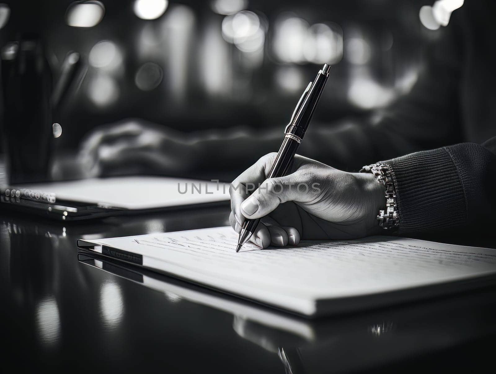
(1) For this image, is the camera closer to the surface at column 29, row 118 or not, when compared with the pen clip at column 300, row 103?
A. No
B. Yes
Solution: A
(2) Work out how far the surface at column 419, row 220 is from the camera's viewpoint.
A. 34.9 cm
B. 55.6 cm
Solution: B
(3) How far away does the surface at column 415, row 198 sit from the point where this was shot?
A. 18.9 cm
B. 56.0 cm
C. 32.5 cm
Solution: B
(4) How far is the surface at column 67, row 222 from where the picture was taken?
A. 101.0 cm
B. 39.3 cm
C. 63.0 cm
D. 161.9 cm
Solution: C
